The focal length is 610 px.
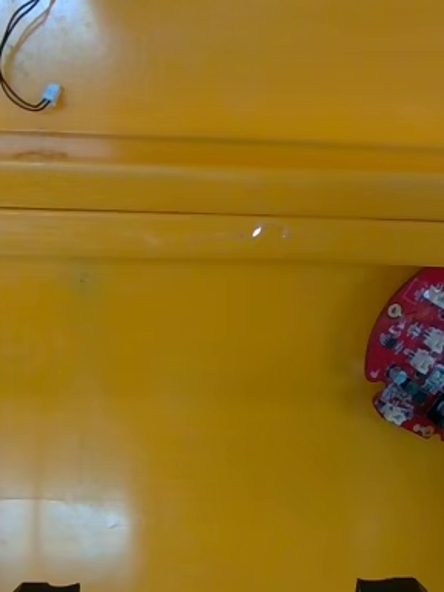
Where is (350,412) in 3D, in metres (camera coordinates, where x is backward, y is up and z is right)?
(-0.288, -0.056, 0.062)

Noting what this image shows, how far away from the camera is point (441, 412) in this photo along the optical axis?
10.84 inches

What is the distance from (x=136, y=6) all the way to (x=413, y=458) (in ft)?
0.783

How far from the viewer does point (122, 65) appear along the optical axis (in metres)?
0.240

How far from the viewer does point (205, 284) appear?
267mm

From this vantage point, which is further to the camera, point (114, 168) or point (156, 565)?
point (156, 565)

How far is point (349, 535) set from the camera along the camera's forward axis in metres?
0.309

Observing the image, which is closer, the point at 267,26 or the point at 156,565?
the point at 267,26

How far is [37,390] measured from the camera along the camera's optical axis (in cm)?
27.9

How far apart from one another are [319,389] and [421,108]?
13.0 cm

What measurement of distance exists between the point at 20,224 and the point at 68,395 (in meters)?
0.111

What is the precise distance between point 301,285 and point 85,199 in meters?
0.113

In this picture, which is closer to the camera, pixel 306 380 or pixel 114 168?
pixel 114 168

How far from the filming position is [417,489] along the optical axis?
0.993ft

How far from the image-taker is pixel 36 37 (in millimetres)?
236

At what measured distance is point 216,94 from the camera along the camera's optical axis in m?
0.245

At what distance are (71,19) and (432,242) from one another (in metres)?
0.159

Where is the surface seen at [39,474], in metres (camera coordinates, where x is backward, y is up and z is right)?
(-0.292, -0.087, -0.089)

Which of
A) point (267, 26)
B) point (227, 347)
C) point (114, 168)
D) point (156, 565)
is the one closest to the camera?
point (114, 168)

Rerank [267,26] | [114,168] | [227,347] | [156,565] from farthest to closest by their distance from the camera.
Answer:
[156,565], [227,347], [267,26], [114,168]

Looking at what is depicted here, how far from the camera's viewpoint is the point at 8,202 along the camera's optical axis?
190 mm

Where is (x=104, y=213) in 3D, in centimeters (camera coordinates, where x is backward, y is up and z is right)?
(-19.3, 2.6, -3.7)
